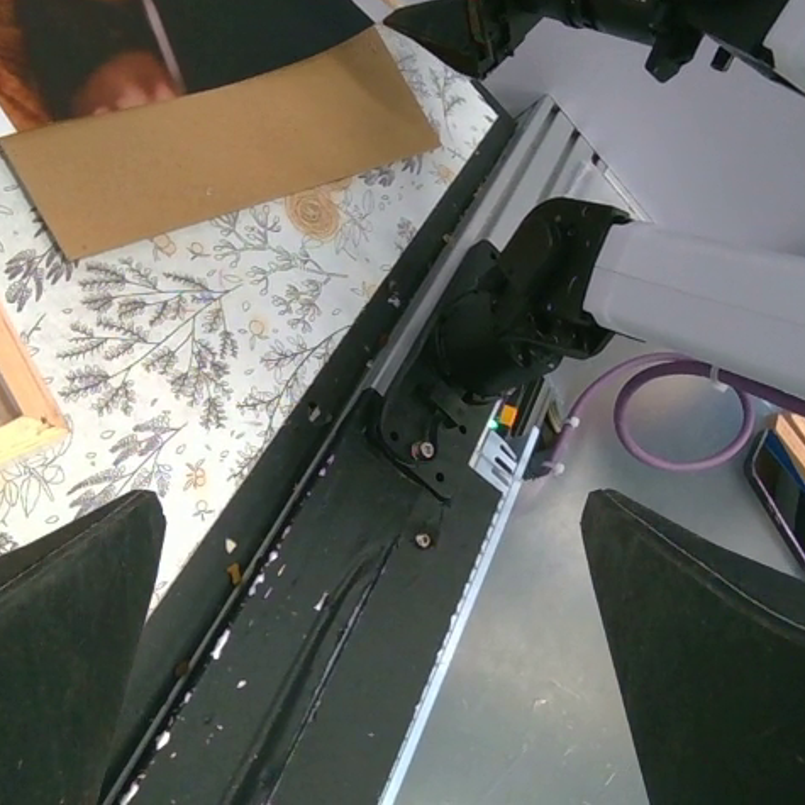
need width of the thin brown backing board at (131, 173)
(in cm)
7.6cm

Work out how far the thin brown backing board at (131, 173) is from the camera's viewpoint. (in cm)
39.3cm

